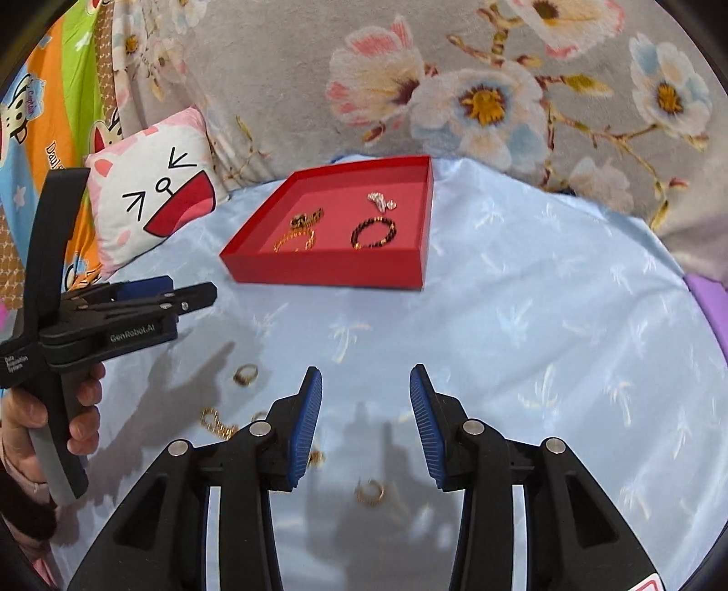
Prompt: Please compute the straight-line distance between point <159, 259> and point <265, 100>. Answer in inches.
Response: I'd say 14.8 inches.

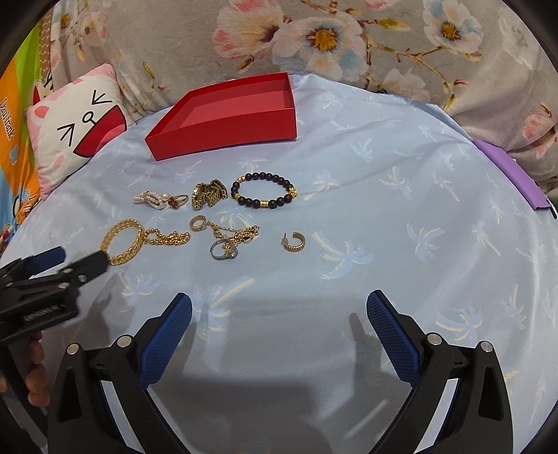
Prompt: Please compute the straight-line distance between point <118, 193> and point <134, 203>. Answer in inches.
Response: I'd say 2.6 inches.

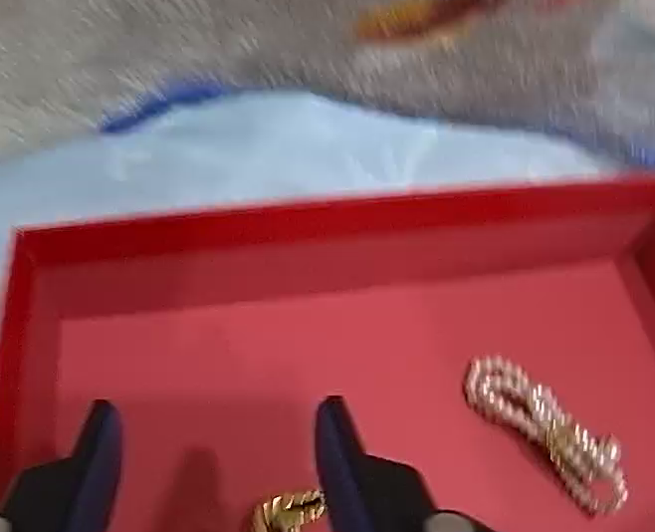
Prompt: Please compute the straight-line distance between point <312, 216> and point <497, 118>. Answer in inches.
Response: I'd say 4.0 inches.

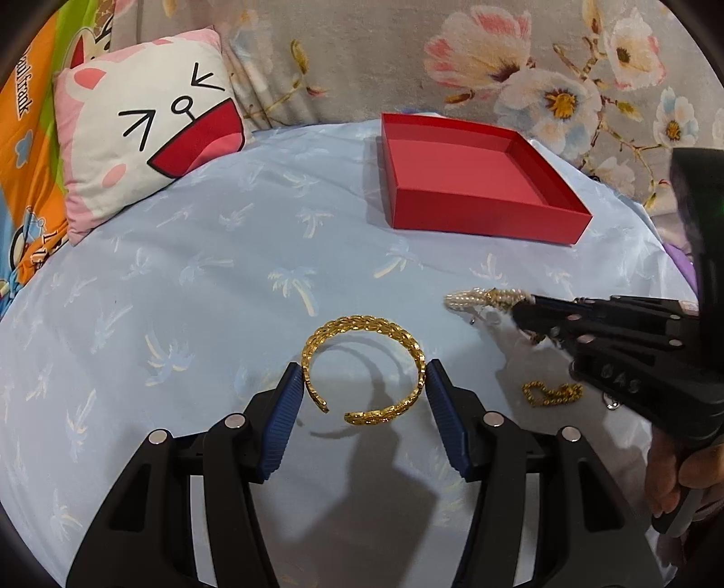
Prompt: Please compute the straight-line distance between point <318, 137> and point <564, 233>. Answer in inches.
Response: I'd say 15.2 inches.

